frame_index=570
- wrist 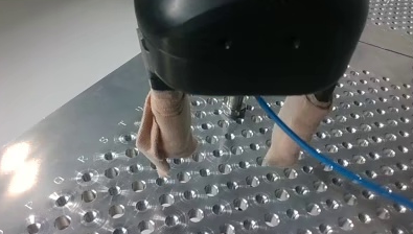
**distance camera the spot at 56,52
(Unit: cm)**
about 30.1cm

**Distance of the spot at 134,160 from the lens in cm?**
about 21.2cm

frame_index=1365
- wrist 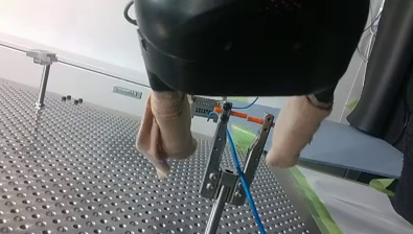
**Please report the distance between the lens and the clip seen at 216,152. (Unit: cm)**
about 20.0cm

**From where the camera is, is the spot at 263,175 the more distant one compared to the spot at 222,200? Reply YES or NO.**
YES

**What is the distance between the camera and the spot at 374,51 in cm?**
about 132.9cm

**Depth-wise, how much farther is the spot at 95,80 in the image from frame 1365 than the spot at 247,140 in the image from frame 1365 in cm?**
about 38.4cm

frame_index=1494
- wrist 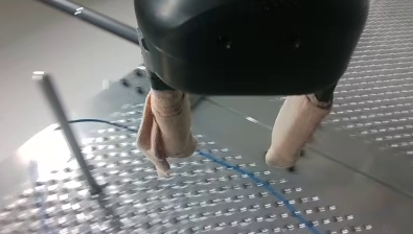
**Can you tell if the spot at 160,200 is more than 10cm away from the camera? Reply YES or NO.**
YES

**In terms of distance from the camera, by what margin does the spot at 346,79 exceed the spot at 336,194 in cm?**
about 15.8cm

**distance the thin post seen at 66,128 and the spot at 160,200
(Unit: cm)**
about 12.6cm

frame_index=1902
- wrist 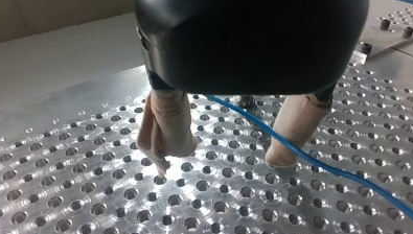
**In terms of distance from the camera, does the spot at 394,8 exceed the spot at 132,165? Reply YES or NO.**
YES

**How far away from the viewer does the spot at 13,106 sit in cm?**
about 27.9cm

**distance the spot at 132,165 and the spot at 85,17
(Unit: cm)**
about 235.6cm

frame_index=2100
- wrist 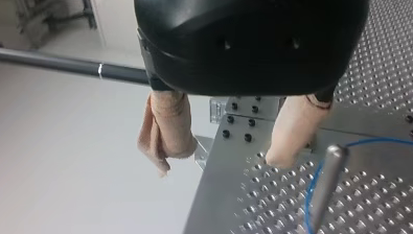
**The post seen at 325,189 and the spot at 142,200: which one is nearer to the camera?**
the post seen at 325,189

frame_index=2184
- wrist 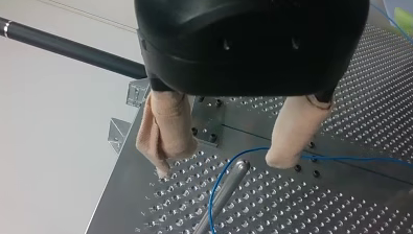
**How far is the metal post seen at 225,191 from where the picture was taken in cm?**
about 27.1cm

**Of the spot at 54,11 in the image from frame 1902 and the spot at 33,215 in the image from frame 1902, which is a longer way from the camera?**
the spot at 54,11 in the image from frame 1902

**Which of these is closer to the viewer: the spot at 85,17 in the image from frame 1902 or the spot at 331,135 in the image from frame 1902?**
the spot at 331,135 in the image from frame 1902

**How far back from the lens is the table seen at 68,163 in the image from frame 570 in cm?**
about 20.6cm

